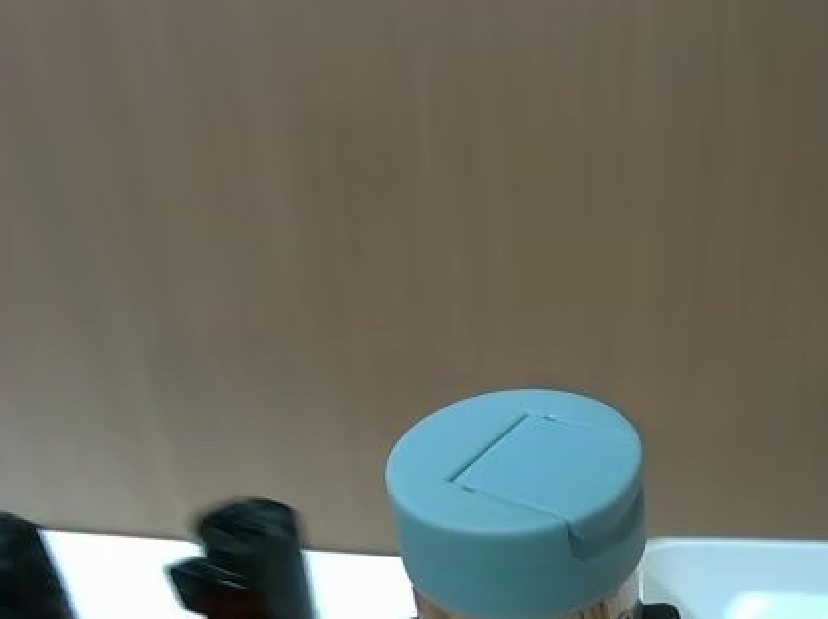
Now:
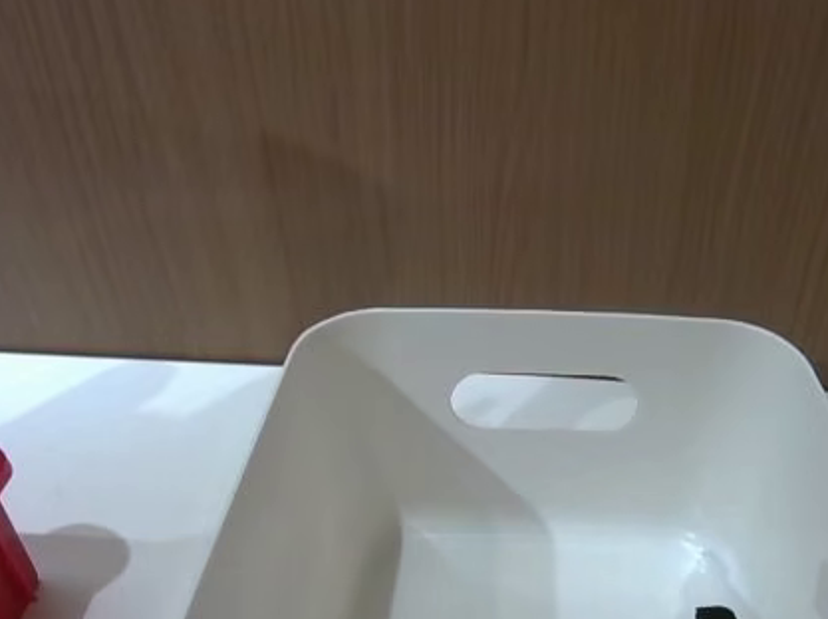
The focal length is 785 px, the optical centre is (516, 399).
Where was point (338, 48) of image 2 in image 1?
[614, 318]
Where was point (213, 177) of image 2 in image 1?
hidden
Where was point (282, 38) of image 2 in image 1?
[570, 312]
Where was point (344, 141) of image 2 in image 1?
[611, 386]
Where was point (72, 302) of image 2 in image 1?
[362, 511]
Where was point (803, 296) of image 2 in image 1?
out of view
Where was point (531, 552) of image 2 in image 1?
out of view
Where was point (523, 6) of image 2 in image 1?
[771, 285]
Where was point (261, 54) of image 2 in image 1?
[551, 323]
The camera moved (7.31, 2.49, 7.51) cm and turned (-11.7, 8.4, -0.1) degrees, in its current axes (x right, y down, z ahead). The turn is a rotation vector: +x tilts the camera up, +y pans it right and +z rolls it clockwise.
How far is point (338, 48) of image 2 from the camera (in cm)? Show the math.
Same point in image 1: (614, 318)
Lens distortion: small
Corrected for the turn = (614, 318) rotated by (11.7, -8.4, 0.1) degrees = (500, 151)
Parallax in x = 500 − 338 = 162 px
Pixels from centre = 500 − 516 = -16 px
Depth = (focal length × move right − pixels from centre × move ahead) / parallax = (785 × 7.31 − (-16) × 7.51) / 162 = (5738.35 − (-120.16)) / 162 = 5858.51 / 162 = 36.2 cm
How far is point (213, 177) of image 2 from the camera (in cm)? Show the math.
Same point in image 1: hidden, so can't triangulate
Depth by eye ≈ 40.3 cm
